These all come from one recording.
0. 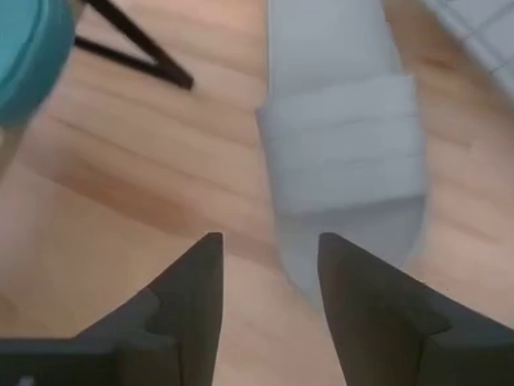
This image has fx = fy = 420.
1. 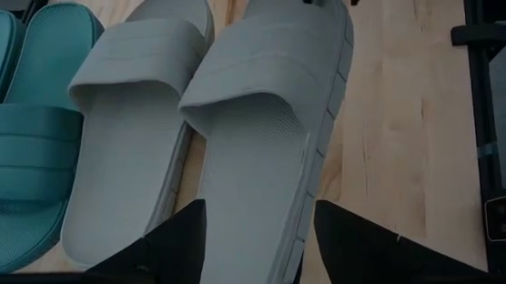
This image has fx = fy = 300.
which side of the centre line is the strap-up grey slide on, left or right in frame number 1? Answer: left
